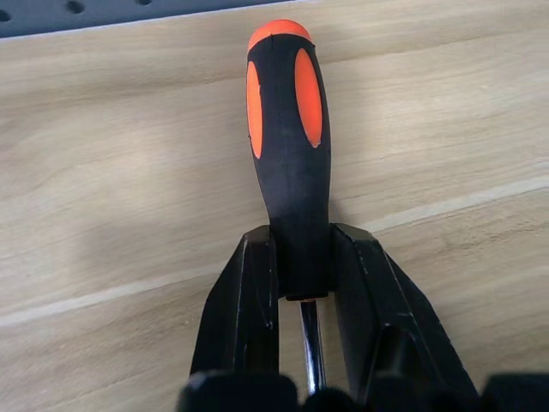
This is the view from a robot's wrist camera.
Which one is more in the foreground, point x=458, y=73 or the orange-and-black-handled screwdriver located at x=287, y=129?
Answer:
Depth-wise, of point x=458, y=73 and the orange-and-black-handled screwdriver located at x=287, y=129, the nearer is the orange-and-black-handled screwdriver located at x=287, y=129.
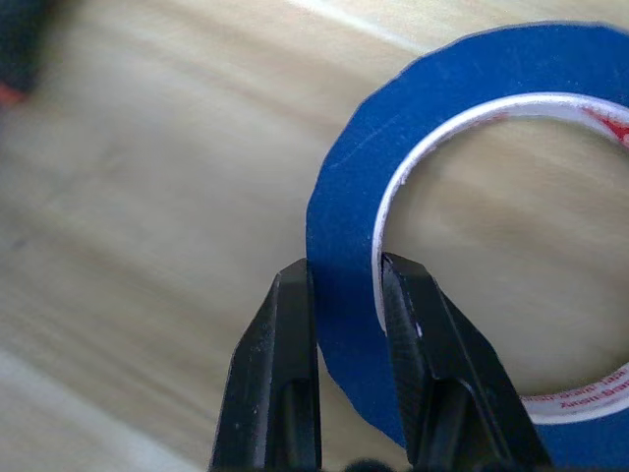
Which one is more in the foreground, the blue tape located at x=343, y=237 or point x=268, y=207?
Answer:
Depth-wise, of the blue tape located at x=343, y=237 and point x=268, y=207, the nearer is the blue tape located at x=343, y=237.
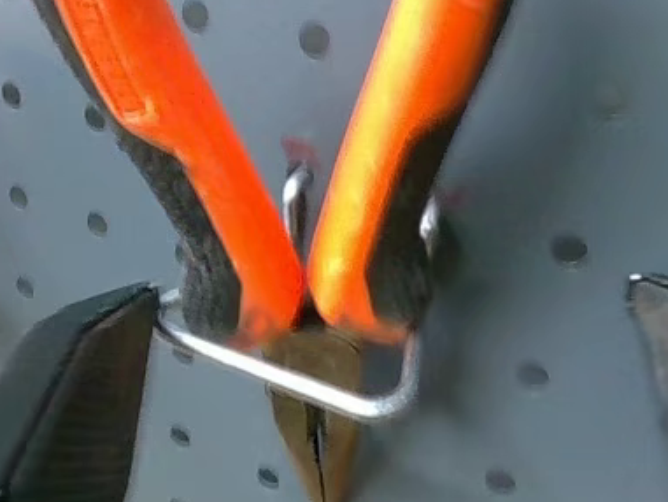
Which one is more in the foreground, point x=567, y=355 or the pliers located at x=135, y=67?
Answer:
Depth-wise, of point x=567, y=355 and the pliers located at x=135, y=67, the nearer is the pliers located at x=135, y=67.
